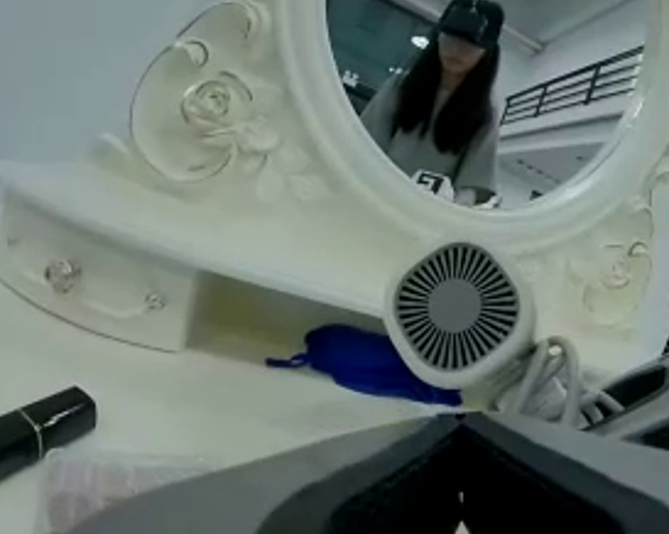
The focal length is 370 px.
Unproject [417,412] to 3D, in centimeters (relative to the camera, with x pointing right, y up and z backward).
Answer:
(7.0, -13.3, -32.1)

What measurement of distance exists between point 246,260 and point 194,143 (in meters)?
0.16

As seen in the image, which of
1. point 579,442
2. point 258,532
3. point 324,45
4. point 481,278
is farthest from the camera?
point 324,45

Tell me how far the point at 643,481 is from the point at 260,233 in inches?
14.27

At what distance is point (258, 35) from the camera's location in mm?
329

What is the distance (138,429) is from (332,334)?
19.2 cm

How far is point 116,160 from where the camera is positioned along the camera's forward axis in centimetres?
35.9

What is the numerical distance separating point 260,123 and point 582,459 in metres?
0.36

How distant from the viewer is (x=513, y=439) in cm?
8.5

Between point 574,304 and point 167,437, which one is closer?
point 167,437

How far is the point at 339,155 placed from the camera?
354mm

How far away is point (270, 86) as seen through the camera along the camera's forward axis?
0.34 meters

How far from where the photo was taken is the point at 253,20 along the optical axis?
32.4 cm

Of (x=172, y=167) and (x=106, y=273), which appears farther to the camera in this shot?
(x=172, y=167)

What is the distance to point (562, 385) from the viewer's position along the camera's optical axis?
0.14 metres

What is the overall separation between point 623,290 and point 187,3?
619 millimetres

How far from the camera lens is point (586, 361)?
1.310ft

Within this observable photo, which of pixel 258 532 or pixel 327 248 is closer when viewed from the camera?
pixel 258 532

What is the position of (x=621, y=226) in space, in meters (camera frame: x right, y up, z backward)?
(0.365, 0.049, -0.381)

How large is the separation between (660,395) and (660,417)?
17 millimetres

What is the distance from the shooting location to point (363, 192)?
14.33 inches

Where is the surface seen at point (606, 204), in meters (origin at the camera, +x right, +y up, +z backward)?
(0.328, 0.075, -0.367)

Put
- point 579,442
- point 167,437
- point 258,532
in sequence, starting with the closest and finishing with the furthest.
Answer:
point 258,532
point 579,442
point 167,437
